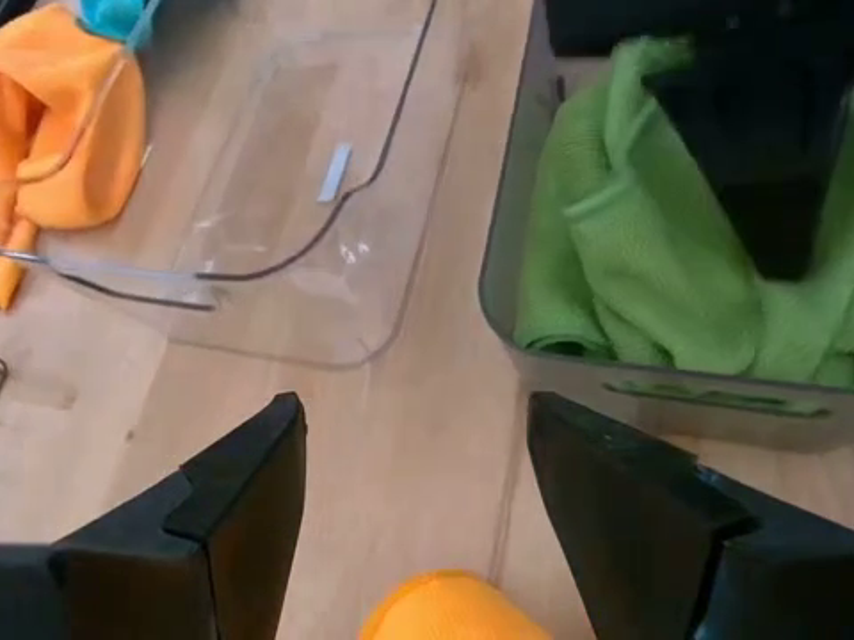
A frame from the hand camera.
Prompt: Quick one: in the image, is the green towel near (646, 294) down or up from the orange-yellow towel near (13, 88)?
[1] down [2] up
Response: 1

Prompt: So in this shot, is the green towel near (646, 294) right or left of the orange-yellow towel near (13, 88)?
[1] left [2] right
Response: 2

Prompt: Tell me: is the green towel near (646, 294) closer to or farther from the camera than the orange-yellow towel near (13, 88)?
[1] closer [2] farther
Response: 1

